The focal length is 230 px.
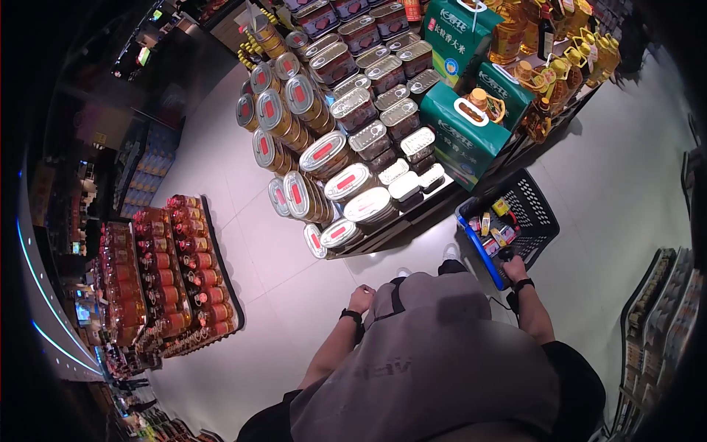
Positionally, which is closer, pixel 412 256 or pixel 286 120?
pixel 286 120

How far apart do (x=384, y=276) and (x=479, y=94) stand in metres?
1.222

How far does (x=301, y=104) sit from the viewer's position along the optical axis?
47.7cm

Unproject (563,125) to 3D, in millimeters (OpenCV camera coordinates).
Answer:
(1439, -670, 1046)

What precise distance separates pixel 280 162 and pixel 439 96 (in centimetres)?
46.8

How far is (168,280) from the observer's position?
4.105ft

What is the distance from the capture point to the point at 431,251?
139.5cm

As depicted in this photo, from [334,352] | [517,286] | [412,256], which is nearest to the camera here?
[334,352]

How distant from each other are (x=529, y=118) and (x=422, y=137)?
0.480 m

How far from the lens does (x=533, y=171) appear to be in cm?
130.2

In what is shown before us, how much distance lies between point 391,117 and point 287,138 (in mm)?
264

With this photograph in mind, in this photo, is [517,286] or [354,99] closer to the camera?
[354,99]

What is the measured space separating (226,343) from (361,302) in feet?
6.905

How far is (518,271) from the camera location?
21.44 inches

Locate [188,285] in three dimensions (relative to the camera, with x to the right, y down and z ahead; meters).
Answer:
(-1.511, 0.581, 1.438)

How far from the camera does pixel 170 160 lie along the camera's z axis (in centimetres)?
252.9

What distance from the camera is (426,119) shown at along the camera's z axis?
0.583 metres

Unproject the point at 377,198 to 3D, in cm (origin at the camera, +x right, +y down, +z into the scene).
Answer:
(3.9, -5.6, 65.7)

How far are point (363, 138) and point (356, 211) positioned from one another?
0.710 ft

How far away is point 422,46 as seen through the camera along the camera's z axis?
17.68 inches

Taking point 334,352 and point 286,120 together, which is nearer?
point 334,352

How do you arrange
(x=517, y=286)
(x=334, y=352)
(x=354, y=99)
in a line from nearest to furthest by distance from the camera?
1. (x=334, y=352)
2. (x=354, y=99)
3. (x=517, y=286)

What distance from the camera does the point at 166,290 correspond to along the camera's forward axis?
1.200 metres
